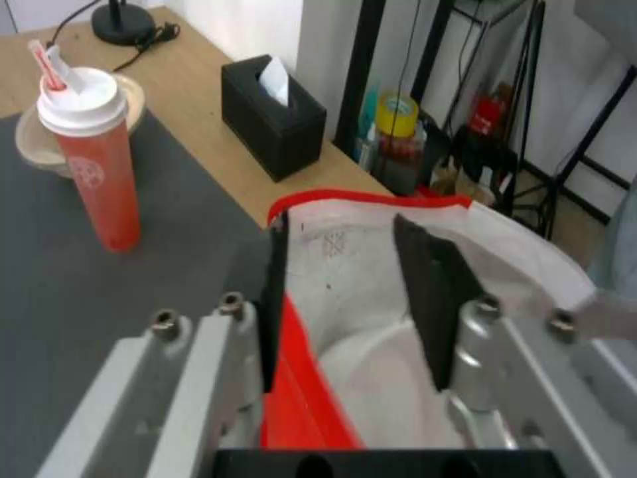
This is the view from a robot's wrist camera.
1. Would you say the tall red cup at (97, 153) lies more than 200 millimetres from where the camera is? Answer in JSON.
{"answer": true}
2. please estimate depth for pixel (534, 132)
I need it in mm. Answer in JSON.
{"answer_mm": 2653}
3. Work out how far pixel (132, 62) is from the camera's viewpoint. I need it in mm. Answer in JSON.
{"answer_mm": 783}
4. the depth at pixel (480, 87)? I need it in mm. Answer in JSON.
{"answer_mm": 2070}
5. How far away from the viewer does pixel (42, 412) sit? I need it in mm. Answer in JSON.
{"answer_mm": 371}
